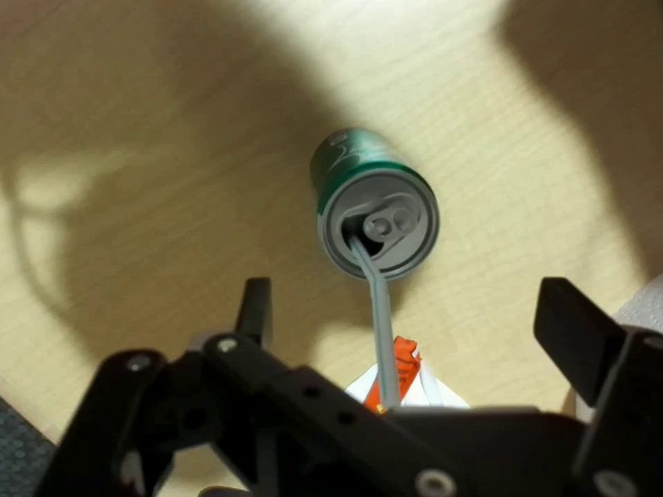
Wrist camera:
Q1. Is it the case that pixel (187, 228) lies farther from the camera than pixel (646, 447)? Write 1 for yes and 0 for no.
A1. 1

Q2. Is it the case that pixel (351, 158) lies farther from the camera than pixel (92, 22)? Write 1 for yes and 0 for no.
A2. 0

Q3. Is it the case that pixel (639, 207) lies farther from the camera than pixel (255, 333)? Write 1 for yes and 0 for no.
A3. 1

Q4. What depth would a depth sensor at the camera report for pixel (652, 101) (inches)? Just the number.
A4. 12.6

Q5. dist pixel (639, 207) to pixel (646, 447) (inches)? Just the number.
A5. 12.5

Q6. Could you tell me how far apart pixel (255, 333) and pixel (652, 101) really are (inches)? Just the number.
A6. 12.3

